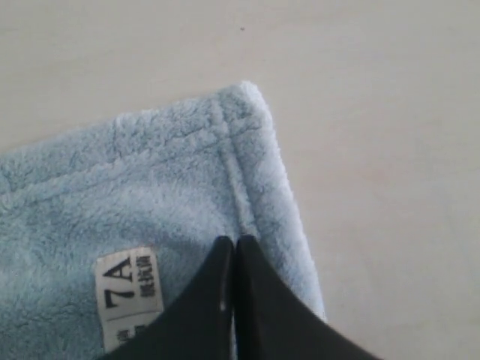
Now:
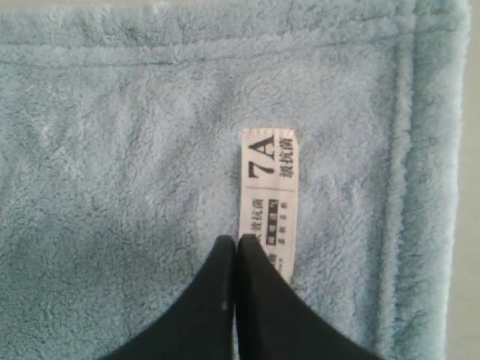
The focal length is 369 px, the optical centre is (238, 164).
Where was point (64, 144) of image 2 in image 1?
out of view
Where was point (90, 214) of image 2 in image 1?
out of view
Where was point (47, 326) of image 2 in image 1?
out of view
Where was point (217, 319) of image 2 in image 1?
on the gripper
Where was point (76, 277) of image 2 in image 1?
out of view
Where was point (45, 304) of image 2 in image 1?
out of view
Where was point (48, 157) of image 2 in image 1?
out of view
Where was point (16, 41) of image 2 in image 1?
out of view
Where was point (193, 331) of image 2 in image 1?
on the gripper
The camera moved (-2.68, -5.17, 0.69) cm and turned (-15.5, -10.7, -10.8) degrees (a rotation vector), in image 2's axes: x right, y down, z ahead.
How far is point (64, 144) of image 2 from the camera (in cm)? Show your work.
In image 1: out of view, so can't triangulate
Depth by eye ≈ 14.7 cm
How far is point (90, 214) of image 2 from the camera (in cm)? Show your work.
In image 1: out of view, so can't triangulate
Depth by eye ≈ 14.4 cm
